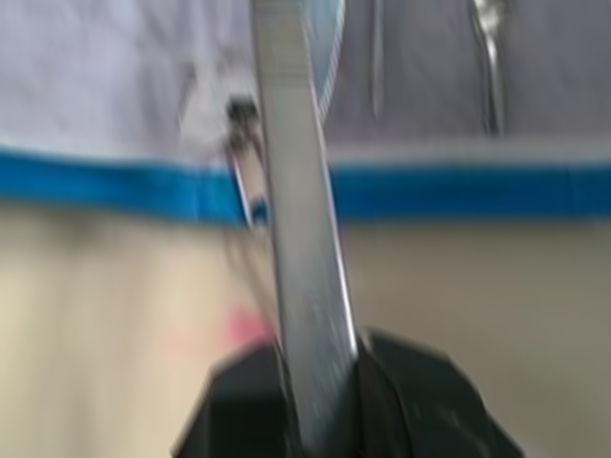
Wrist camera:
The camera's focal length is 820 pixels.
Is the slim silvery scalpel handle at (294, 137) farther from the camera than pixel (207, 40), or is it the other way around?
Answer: pixel (207, 40)
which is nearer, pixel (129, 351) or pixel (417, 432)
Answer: pixel (417, 432)
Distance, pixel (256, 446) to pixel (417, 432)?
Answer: roughly 1.5 centimeters
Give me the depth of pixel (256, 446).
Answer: roughly 7.4 centimeters
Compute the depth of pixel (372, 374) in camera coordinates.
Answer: roughly 8.9 centimeters
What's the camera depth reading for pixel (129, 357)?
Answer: roughly 15.3 centimeters
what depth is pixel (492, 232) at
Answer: roughly 17.6 centimeters
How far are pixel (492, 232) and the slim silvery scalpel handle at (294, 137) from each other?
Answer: roughly 7.0 centimeters
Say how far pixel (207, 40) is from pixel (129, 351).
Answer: roughly 6.8 centimeters
